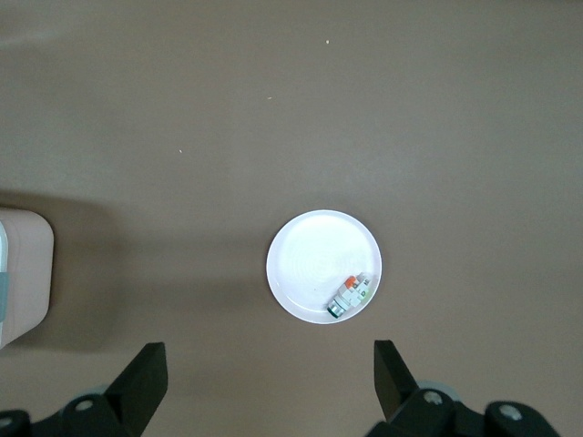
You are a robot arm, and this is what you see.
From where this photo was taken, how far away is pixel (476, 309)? 58.5 cm
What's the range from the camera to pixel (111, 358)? 59.2 cm
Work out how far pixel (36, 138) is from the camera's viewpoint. 57.2 cm
